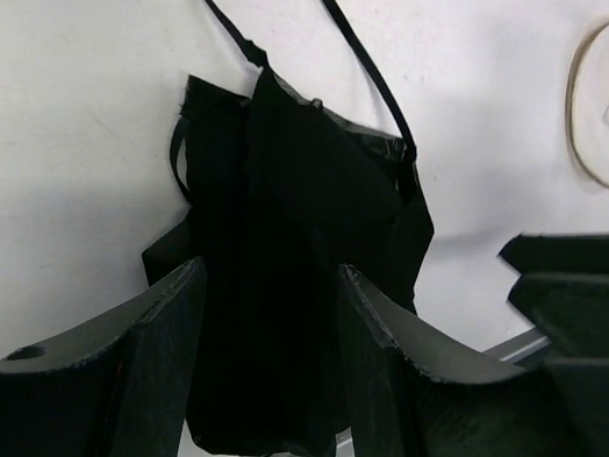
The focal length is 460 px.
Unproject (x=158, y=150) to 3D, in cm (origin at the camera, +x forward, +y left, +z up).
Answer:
(17.1, 5.6, 3.0)

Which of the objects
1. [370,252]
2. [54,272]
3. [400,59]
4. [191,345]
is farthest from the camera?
[400,59]

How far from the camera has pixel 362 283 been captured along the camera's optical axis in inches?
4.90

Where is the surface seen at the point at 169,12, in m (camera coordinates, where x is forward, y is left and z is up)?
(0.166, 0.051, 0.081)

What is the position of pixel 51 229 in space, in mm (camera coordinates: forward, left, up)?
(149, 85, 0)

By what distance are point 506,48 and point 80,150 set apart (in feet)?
1.010

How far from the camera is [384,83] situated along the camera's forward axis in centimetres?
24.9

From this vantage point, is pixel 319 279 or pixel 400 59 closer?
pixel 319 279

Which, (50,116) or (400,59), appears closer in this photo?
(50,116)

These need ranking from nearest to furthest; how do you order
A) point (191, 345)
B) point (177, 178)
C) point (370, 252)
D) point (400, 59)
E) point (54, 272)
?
point (191, 345), point (54, 272), point (177, 178), point (370, 252), point (400, 59)

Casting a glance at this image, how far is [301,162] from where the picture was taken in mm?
183

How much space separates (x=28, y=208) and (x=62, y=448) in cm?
10.8

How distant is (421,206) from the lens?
0.220 meters

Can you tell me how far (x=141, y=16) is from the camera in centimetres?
15.9

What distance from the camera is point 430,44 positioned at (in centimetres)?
27.4

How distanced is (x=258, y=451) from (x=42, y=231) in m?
0.125

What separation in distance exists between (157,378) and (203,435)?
0.105 meters

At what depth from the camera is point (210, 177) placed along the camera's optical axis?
17.7 centimetres

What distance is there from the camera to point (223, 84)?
0.185m

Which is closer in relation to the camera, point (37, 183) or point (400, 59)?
point (37, 183)

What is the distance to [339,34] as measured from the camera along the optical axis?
22.4cm

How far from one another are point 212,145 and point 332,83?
0.080m

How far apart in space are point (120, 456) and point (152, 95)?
0.419ft
